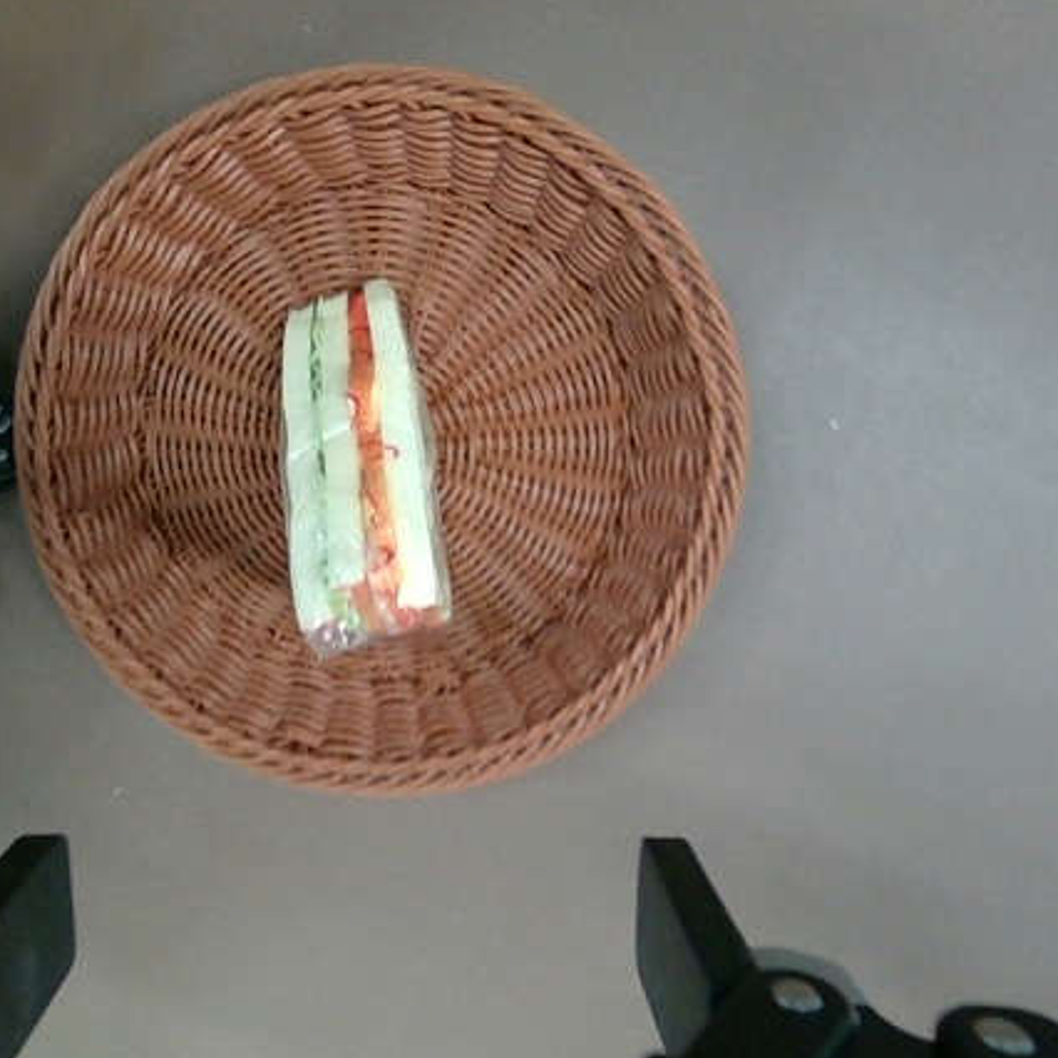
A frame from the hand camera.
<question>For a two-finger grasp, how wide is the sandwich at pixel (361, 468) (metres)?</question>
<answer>0.055 m</answer>
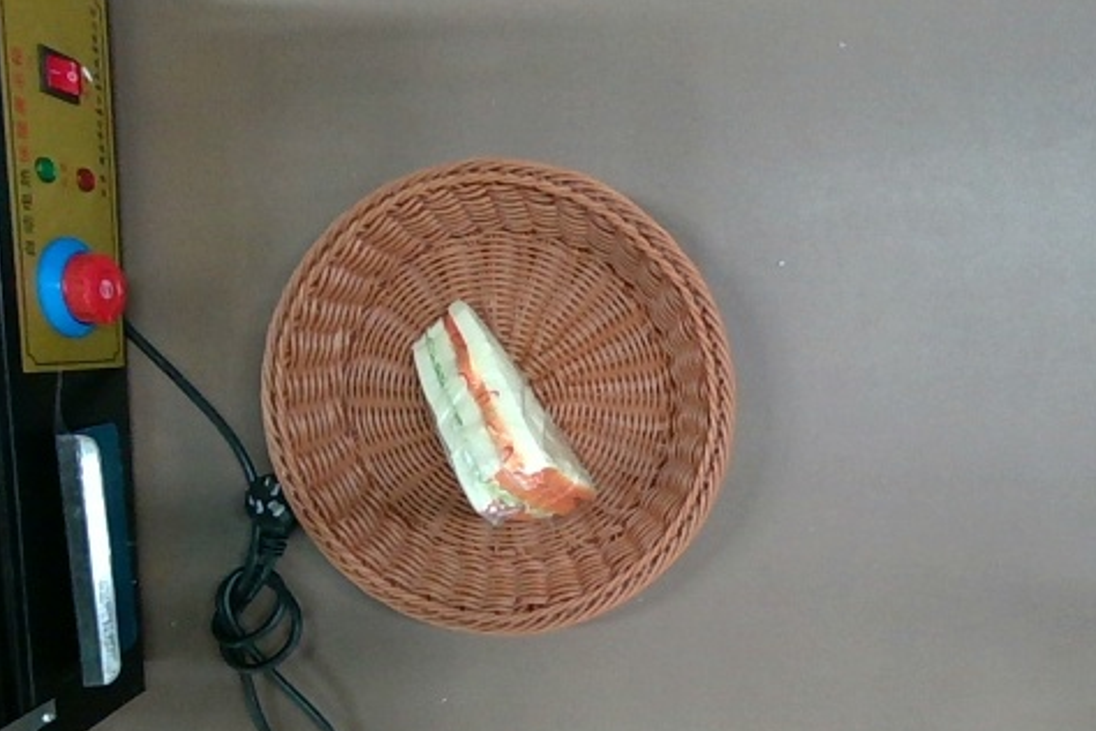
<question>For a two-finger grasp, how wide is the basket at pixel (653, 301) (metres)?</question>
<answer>0.291 m</answer>
